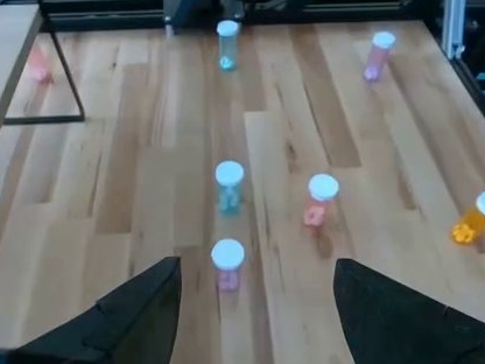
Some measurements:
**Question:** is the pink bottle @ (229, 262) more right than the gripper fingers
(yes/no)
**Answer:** No

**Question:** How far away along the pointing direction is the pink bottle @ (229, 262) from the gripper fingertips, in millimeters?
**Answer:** Close to 179 millimeters.

